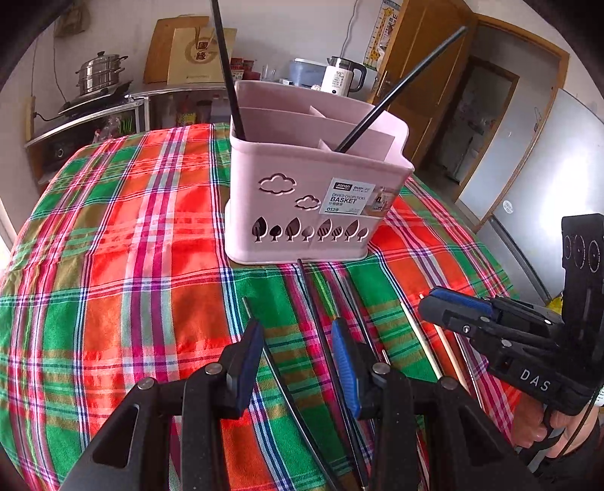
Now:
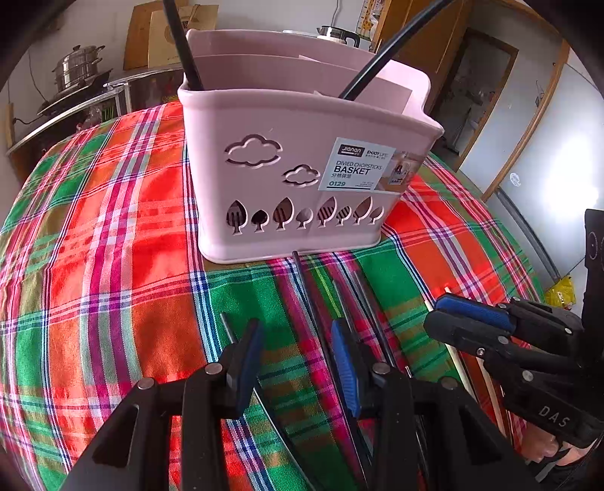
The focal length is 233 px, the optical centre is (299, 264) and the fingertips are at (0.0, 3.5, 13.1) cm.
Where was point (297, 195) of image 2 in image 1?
[303, 216]
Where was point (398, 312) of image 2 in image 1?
[378, 309]
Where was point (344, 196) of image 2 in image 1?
[337, 219]
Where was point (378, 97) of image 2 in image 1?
[366, 145]
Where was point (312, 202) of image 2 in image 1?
[314, 222]
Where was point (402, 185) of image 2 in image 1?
[382, 212]
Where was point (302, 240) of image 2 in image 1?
[305, 251]
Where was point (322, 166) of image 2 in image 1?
[322, 197]
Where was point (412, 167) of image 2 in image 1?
[389, 198]
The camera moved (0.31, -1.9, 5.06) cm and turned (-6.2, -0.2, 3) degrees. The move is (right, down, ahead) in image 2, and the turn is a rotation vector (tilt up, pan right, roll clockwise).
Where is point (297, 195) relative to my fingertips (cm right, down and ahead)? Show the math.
In image 1: (303, 216)
Lens distortion: small
Without the rotation = (303, 216) rotated by (6.2, 0.2, -3) degrees = (301, 189)
Shift in y = 189 - 195 = -6 px, too small to triangulate
Depth by eye ≈ 12.6 cm
Right of the camera = (x - centre x) × depth / focal length = (297 - 299) × 12.6 / 233 = -0.1 cm
Down from the camera = (y - centre y) × depth / focal length = (195 - 264) × 12.6 / 233 = -3.7 cm
From the fingertips = (right, down, depth) - fingertips = (-0.1, -3.7, 12.6) - (0.0, 3.5, 13.1) = (-0.1, -7.2, -0.5) cm
If I closed now, would that point be between the fingertips? no
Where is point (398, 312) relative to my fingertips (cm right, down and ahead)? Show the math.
In image 1: (378, 309)
Lens distortion: small
Without the rotation = (378, 309) rotated by (6.2, 0.2, -3) degrees = (379, 279)
Shift in y = 279 - 312 = -33 px
Pixels from centre = 279 - 264 = 15 px
Depth = (focal length × move down - pixels from centre × move ahead) / shift = (233 × (-1.9) - 15 × 5.06) / (-33) = (-442.7 - 75.9) / (-33) = -518.6 / (-33) = 15.7 cm
Right of the camera ≈ 7.3 cm
Down from the camera ≈ 3.5 cm
From the fingertips = (right, down, depth) - fingertips = (7.3, 3.5, 15.7) - (0.0, 3.5, 13.1) = (7.3, 0.0, 2.6) cm
If I closed now, would that point be between the fingertips? no
